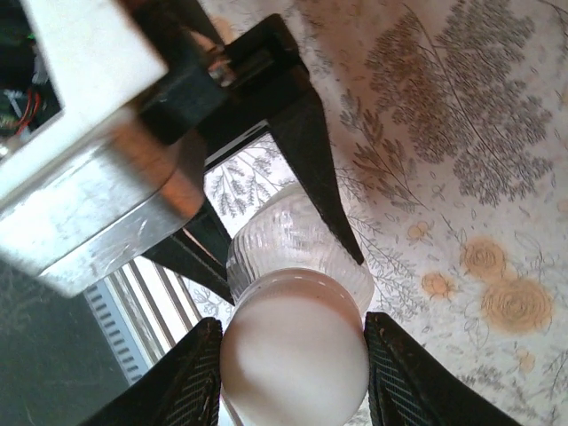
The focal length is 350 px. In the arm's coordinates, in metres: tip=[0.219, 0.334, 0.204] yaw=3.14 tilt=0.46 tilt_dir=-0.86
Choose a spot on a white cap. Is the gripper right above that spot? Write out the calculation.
White cap: at (292, 356)
Going straight down, the gripper lands at: (292, 331)
Offset right in the picture ≈ 0.002 m
Offset up in the picture ≈ -0.003 m
Picture right, in the arm's axes = (cos(yaw), sin(yaw)) = (cos(3.14), sin(3.14)) = (-1.000, 0.002)
Picture up, in the arm's axes = (-sin(yaw), cos(yaw)) = (-0.002, -1.000)
Move = offset right × picture right + offset up × picture up = 0.002 × (-1.000, 0.002) + (-0.003) × (-0.002, -1.000) = (-0.002, 0.003) m
New position = tip + move = (0.219, 0.334) + (-0.002, 0.003) = (0.217, 0.337) m
Distance to move = √((-0.002)² + 0.003²) = 0.004 m
Lined up (within 0.02 m)? 0.004 < 0.02, so yes
